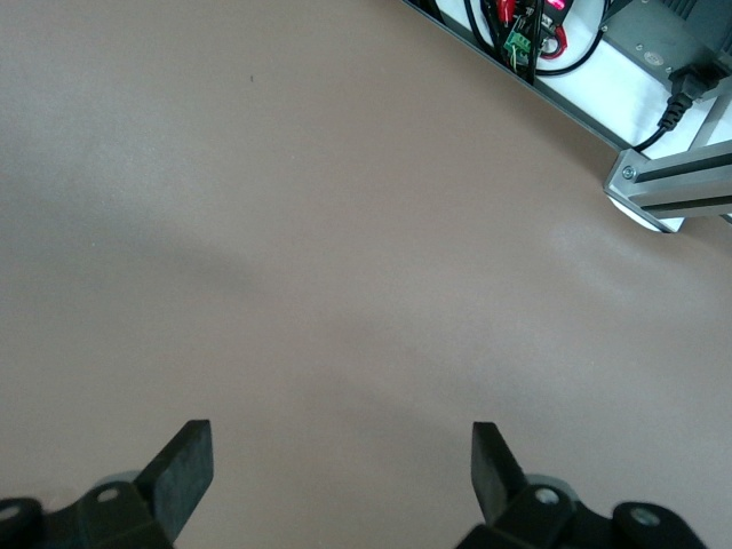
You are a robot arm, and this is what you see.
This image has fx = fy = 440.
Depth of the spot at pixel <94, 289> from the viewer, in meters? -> 0.330m.
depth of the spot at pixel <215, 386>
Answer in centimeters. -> 34.8cm.
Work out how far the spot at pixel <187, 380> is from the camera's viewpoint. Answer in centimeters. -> 34.4cm.
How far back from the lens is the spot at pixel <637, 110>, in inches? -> 15.6in.
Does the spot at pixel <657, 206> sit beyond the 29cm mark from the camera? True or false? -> True.
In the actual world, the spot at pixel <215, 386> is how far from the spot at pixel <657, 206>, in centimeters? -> 39.0cm.
